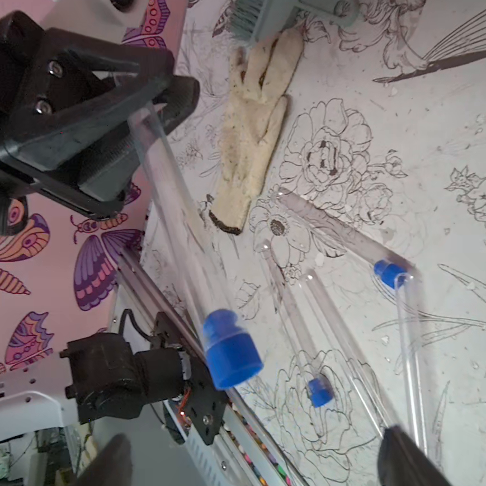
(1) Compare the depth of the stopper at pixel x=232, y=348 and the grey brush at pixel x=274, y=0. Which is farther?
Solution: the grey brush
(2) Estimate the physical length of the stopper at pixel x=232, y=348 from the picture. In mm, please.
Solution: roughly 23 millimeters
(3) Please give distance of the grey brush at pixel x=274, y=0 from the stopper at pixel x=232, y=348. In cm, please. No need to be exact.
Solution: roughly 39 centimeters
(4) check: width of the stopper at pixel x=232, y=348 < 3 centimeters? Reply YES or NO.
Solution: YES
